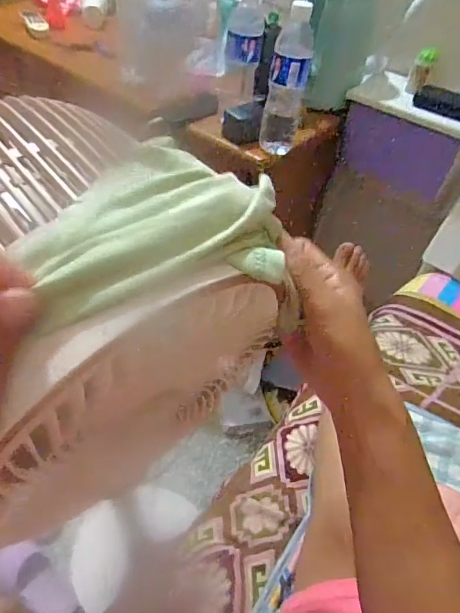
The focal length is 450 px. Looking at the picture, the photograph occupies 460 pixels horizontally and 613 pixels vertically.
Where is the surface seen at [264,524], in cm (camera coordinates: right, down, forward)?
(4.4, 28.0, 55.4)

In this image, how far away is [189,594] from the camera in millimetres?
504

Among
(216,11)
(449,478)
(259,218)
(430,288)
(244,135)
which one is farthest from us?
(216,11)

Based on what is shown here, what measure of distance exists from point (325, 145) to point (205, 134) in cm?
23.3

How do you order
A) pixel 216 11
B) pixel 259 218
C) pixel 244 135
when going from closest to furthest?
1. pixel 259 218
2. pixel 244 135
3. pixel 216 11

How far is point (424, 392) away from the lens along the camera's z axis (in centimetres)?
75.2

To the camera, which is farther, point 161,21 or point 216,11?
point 216,11

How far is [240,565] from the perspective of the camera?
527mm

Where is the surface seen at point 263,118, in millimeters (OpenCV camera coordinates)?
(57, -324, 807)

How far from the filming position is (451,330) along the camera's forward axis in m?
0.872

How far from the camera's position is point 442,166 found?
886mm

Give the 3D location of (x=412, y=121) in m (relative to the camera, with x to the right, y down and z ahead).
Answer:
(0.346, -0.348, 0.896)

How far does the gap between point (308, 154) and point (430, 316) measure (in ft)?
1.283

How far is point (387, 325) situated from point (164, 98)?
64.1 cm

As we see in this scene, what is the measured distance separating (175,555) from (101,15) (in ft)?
3.929

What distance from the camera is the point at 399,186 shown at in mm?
946

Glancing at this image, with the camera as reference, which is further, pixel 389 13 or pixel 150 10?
pixel 389 13

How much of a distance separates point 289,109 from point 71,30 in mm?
644

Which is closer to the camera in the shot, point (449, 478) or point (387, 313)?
point (449, 478)

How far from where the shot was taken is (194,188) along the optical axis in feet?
0.736

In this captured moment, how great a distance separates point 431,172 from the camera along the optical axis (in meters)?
0.902

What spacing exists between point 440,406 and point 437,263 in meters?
0.341

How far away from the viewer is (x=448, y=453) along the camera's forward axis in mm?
663
